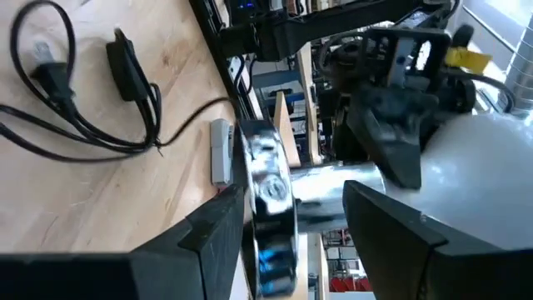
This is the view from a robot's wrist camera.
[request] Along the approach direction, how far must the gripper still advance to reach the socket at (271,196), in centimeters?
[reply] 1.4 cm
